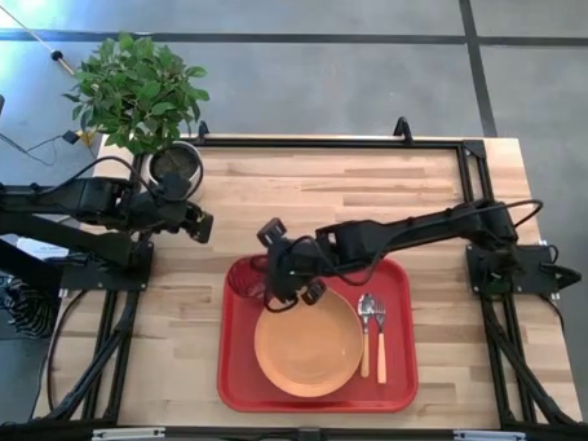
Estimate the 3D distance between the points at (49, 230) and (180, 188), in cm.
29.0
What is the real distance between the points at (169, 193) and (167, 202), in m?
0.018
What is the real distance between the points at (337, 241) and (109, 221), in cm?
37.4
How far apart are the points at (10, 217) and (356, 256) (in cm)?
64.3
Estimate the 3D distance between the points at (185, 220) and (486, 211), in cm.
54.9
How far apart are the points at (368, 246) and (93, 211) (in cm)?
44.0
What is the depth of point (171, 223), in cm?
78.3
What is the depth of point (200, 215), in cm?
77.1
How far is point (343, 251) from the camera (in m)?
0.659
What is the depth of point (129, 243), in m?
0.946
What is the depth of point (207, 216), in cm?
76.8
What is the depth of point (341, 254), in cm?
66.2
